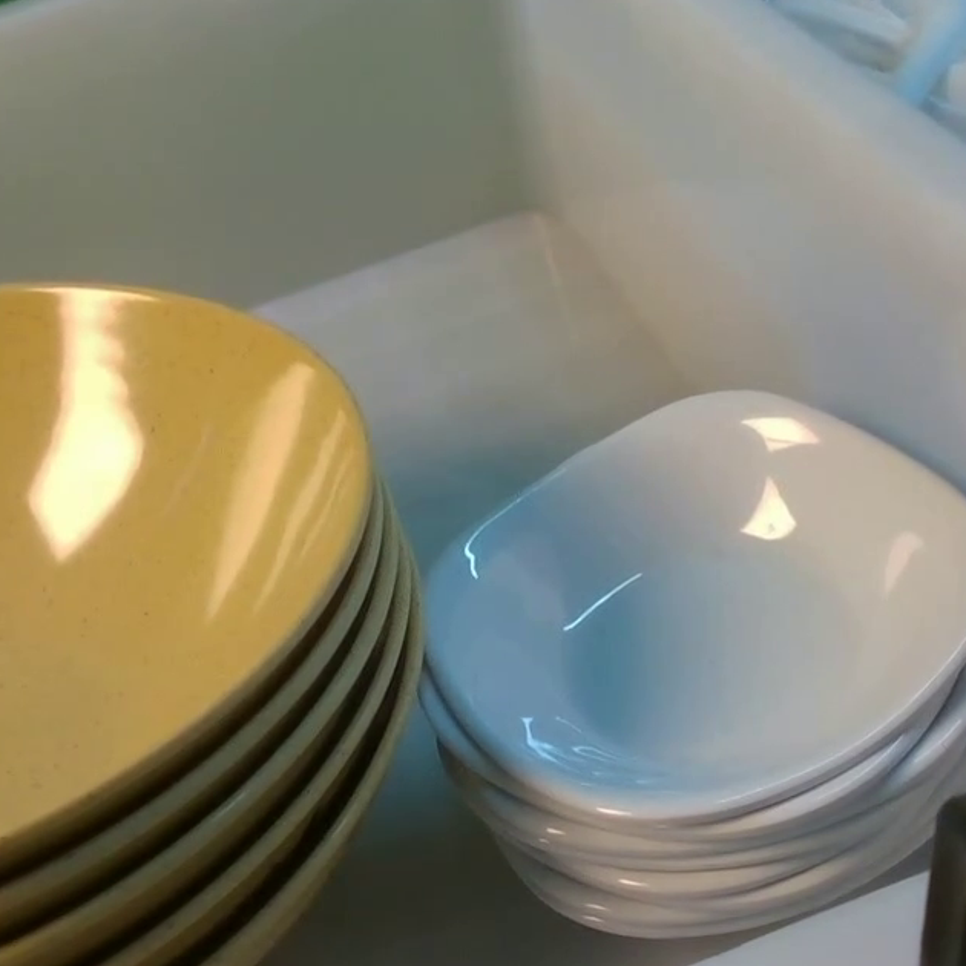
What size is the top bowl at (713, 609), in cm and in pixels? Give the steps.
Actual size: about 12.4 cm
Opposite edges: (501, 765), (919, 464)
Size in the image = sqrt((919 - 501)^2 + (765 - 464)^2) = 515 px
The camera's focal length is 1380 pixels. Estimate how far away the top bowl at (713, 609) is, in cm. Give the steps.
Distance from the camera = focal length * actual size / size in the image = 1380 * 12.4 / 515 = 33.2 cm
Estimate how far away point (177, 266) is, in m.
0.590
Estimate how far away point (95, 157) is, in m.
0.554
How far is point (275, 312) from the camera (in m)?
0.609
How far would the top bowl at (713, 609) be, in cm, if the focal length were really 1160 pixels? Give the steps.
Distance from the camera = focal length * actual size / size in the image = 1160 * 12.4 / 515 = 27.9 cm
